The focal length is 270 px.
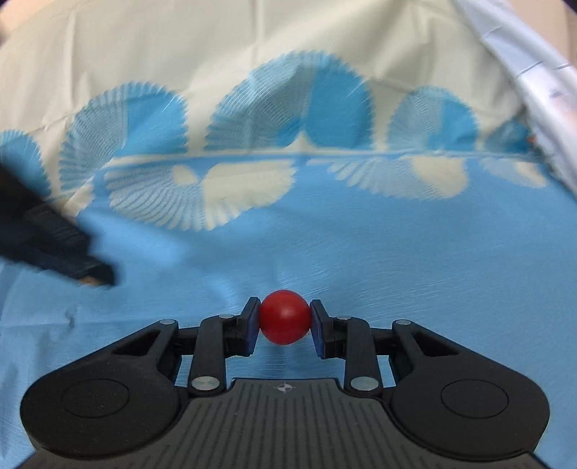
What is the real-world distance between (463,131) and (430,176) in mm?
253

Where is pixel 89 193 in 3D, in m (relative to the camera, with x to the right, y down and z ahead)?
(-0.295, -0.073, 0.323)

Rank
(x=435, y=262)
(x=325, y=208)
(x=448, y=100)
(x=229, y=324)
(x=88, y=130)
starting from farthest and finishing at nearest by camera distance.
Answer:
(x=448, y=100), (x=88, y=130), (x=325, y=208), (x=435, y=262), (x=229, y=324)

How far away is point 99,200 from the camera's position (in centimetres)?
32.0

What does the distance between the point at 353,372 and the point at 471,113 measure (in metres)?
0.639

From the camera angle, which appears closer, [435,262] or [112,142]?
[435,262]

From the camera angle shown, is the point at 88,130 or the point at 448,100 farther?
the point at 448,100

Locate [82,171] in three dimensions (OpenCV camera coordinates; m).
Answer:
(-0.341, -0.118, 0.347)

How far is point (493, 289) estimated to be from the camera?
0.182 m

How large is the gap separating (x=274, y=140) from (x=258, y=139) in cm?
2.4

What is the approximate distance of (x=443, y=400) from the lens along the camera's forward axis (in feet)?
0.149

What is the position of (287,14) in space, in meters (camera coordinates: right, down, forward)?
(0.002, -0.367, 0.321)

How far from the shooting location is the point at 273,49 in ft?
1.078

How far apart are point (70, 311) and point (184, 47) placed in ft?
1.288

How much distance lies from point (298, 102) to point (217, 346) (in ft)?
1.201

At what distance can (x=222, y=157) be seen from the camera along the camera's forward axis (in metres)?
0.363

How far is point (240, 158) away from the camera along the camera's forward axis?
371 millimetres

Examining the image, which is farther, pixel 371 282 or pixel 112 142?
pixel 112 142

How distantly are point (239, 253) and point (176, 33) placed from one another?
371 mm

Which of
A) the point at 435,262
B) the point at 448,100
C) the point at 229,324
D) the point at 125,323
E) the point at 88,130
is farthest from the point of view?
the point at 448,100

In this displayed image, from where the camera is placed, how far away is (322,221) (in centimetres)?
26.7

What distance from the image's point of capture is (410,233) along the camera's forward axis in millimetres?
248

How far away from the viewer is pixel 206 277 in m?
0.214
